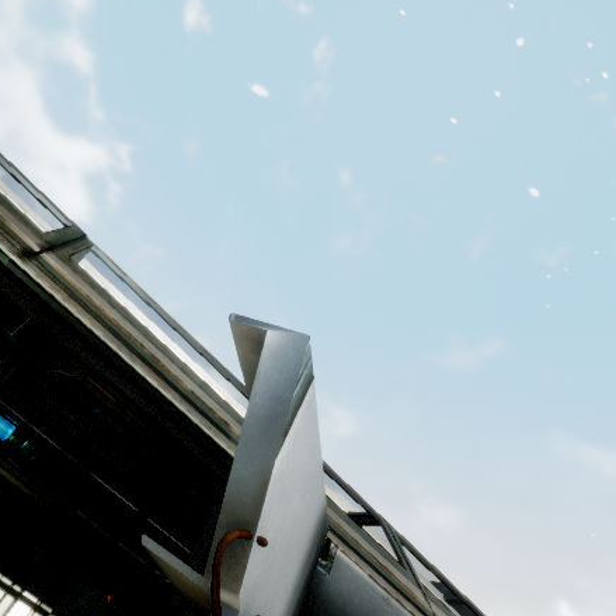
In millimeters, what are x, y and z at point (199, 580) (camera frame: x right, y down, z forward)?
(-332, 820, 1456)

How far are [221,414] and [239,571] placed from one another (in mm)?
1480

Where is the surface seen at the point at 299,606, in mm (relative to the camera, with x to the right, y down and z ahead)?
(-45, 1369, 2247)

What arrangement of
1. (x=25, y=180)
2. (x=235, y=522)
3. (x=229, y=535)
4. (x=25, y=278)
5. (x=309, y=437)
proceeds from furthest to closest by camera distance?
(x=25, y=180) → (x=25, y=278) → (x=309, y=437) → (x=235, y=522) → (x=229, y=535)

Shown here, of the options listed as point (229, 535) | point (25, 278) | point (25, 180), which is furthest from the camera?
point (25, 180)

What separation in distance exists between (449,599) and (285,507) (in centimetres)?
717

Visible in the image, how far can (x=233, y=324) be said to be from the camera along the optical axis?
1606 millimetres

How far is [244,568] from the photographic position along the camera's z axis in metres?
1.42

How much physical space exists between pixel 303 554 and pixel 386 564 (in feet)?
5.33

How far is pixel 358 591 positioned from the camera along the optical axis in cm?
267

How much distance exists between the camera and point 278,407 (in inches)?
58.8

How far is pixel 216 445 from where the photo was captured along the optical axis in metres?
2.43

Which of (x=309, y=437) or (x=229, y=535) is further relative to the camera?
(x=309, y=437)

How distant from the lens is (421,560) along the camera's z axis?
4526mm

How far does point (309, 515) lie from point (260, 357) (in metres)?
0.83

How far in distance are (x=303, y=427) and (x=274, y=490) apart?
0.81 ft

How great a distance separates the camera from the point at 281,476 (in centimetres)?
156

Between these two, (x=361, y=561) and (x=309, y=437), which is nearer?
(x=309, y=437)

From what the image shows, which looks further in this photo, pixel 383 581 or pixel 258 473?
pixel 383 581

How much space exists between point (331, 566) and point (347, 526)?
0.75 meters

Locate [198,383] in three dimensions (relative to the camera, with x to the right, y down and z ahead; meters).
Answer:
(-0.71, 0.48, 2.92)

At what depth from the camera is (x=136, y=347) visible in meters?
2.53

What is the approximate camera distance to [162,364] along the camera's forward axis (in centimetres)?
266
